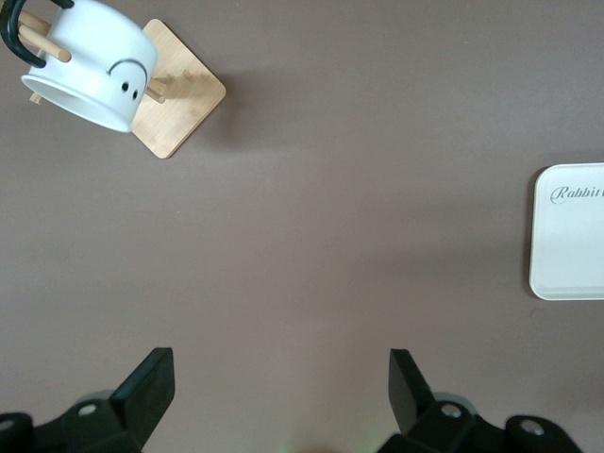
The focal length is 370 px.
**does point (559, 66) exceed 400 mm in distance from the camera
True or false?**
true

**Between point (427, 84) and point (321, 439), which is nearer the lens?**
point (427, 84)

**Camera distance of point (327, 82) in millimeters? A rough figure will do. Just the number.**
574

